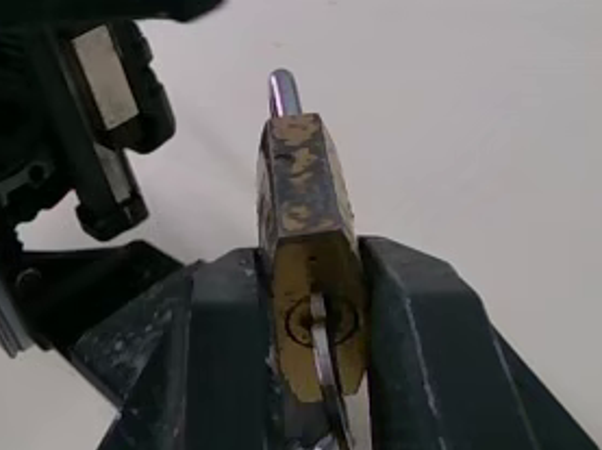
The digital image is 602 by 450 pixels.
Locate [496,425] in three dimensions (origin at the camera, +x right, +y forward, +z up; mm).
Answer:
(15, 68, -15)

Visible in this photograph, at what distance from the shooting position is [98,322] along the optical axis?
0.513 ft

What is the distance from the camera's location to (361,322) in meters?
0.093

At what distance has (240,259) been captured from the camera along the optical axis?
0.094 meters

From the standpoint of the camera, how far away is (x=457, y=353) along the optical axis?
0.073 m

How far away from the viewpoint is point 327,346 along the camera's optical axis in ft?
0.308

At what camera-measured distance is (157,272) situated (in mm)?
201

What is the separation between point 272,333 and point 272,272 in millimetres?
11

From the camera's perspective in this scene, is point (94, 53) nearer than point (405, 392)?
No

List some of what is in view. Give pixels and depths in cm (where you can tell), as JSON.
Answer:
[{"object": "key", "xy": [322, 398]}, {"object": "brass padlock", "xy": [305, 240], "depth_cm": 9.2}]

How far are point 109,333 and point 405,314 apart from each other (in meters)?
0.085

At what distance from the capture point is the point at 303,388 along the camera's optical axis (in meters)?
0.098

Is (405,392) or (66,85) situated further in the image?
(66,85)

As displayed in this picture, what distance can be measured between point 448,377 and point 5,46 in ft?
0.335

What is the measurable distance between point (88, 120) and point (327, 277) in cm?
7.9

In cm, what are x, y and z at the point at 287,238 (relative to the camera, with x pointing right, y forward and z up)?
(-0.2, 9.2, -0.1)

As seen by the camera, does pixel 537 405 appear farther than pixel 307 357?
No

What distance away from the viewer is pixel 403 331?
0.257ft
